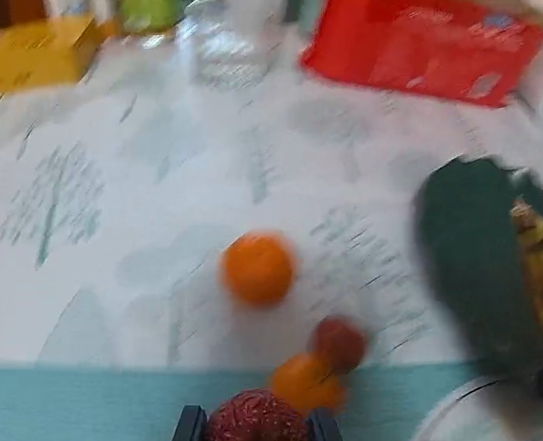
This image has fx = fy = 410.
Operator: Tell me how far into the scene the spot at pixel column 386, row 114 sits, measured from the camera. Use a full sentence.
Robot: The z-distance from the camera to the spot at pixel column 386, row 114 is 425 mm.
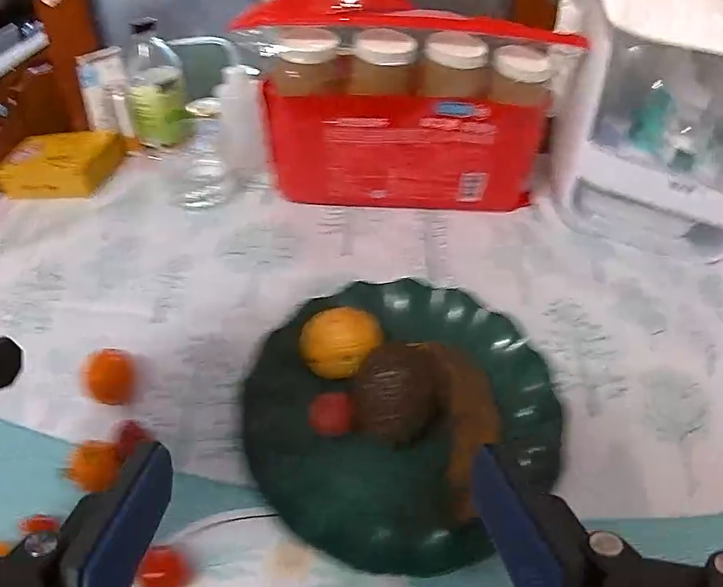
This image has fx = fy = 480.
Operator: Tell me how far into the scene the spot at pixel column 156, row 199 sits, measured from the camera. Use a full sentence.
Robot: The z-distance from the camera to the spot at pixel column 156, row 199 is 533 mm.
